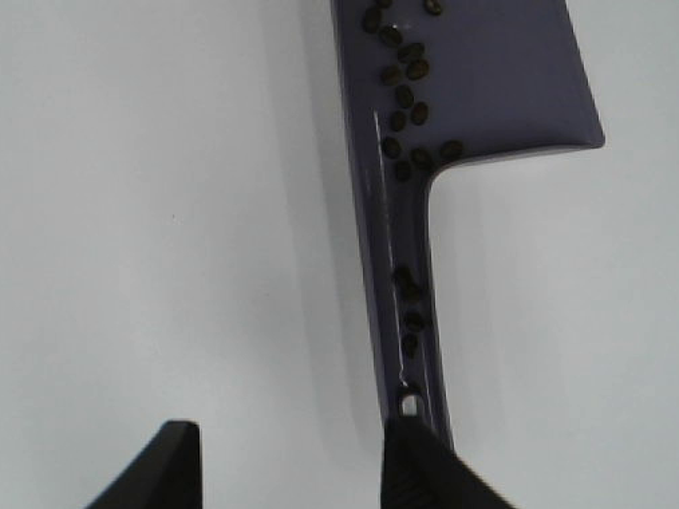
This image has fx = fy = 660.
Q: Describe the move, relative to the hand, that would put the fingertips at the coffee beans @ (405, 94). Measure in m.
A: You'd move 0.06 m right, 0.05 m up and 0.22 m forward.
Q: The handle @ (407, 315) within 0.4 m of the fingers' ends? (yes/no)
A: yes
